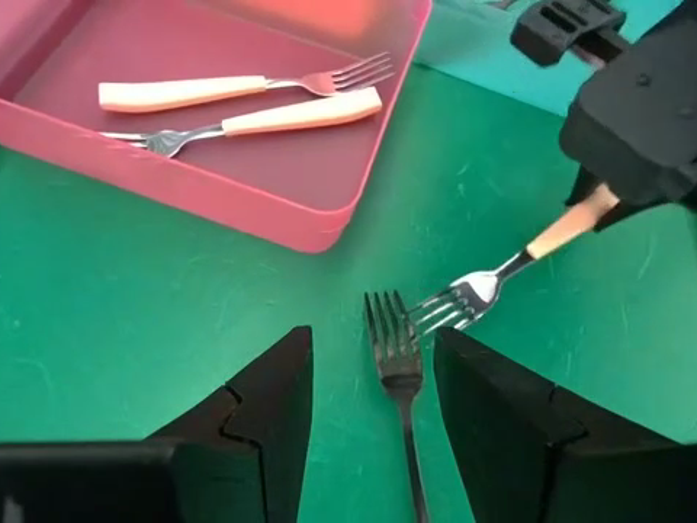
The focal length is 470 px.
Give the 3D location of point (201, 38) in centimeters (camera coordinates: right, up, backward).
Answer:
(-11.0, 16.6, -34.6)

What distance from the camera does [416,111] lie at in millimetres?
349

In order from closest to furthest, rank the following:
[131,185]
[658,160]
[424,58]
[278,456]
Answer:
[278,456] < [658,160] < [131,185] < [424,58]

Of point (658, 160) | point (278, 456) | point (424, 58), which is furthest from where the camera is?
point (424, 58)

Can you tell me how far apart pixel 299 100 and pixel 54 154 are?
16.1 cm

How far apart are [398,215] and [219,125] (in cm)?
13.4

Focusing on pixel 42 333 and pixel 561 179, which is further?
pixel 561 179

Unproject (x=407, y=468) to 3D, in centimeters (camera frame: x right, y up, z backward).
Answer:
(3.1, -11.0, -24.9)

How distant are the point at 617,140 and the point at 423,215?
0.147 metres

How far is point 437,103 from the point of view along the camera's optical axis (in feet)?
1.162

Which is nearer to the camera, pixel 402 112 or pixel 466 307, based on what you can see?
pixel 466 307

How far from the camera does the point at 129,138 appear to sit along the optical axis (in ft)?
0.988

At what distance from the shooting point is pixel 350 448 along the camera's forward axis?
250 mm

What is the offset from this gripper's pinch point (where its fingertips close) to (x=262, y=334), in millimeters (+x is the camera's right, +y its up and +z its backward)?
(-56, -22, -159)

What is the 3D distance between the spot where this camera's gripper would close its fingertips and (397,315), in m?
0.173

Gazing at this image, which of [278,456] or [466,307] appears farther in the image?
[466,307]

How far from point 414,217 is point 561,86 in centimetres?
14.4

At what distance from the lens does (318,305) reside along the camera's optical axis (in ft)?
0.918

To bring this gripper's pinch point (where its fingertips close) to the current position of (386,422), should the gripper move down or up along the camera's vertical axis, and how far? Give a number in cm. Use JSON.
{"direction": "down", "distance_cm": 6.8}

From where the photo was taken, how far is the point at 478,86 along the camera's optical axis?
1.199 feet

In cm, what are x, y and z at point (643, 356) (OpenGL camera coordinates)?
(18.2, -5.9, -29.3)

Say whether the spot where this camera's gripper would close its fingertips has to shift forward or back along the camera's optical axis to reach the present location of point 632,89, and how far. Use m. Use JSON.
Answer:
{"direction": "forward", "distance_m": 0.071}

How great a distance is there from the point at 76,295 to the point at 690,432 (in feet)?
1.199

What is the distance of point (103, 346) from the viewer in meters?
0.254

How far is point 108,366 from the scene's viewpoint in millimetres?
250

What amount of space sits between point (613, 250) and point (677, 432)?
0.382ft

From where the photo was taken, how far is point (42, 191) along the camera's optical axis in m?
0.286
